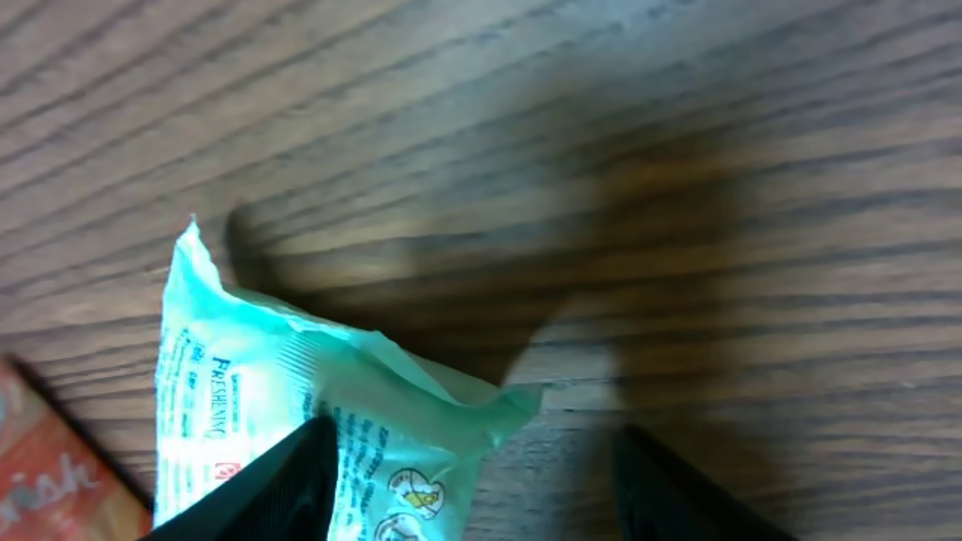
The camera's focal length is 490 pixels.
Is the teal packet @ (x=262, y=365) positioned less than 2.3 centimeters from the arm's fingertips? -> No
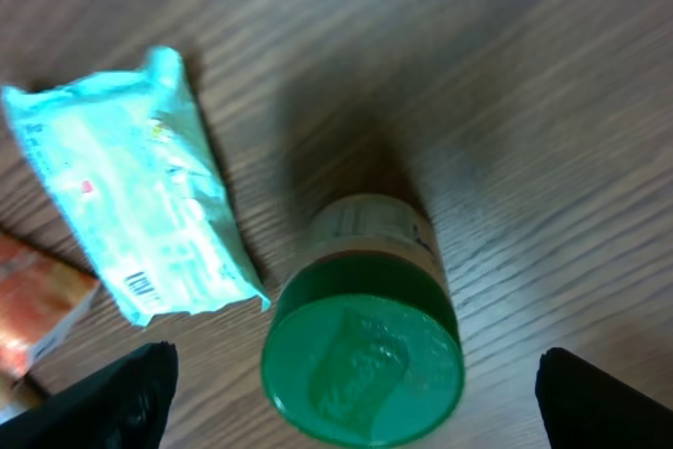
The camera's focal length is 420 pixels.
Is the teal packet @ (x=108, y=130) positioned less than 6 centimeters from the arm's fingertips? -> No
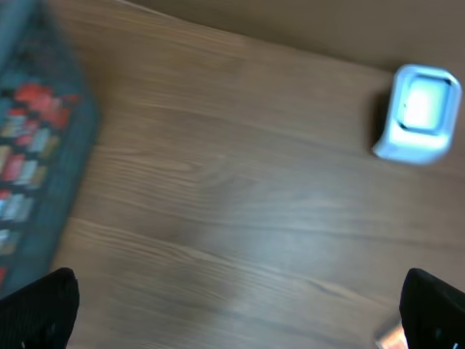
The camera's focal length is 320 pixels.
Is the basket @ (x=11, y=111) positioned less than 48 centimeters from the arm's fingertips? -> Yes
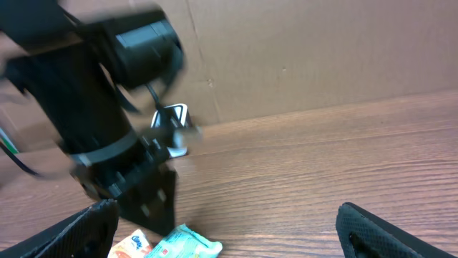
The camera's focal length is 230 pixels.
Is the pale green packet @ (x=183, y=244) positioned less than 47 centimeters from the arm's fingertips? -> Yes
